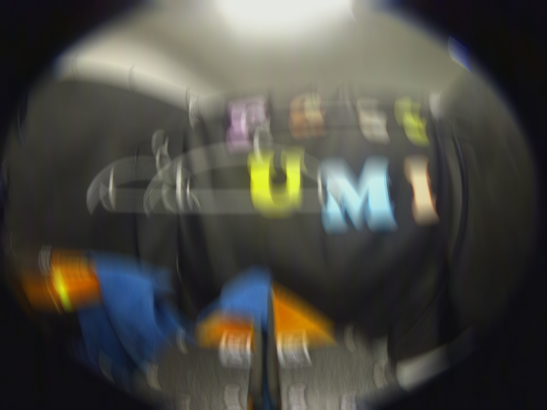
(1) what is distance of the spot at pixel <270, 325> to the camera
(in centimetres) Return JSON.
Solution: {"value_cm": 8.6}
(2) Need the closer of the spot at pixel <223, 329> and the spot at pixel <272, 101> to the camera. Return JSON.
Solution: {"value": "spot at pixel <223, 329>"}
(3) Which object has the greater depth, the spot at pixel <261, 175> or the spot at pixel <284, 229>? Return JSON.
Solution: {"value": "spot at pixel <261, 175>"}
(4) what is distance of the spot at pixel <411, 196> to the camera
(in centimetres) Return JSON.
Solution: {"value_cm": 69.6}
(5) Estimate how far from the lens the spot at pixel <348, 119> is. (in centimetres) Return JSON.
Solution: {"value_cm": 26.2}
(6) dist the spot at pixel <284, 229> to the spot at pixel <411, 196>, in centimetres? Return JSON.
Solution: {"value_cm": 65.4}
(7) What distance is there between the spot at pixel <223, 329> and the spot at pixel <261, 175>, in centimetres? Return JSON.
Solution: {"value_cm": 91.4}
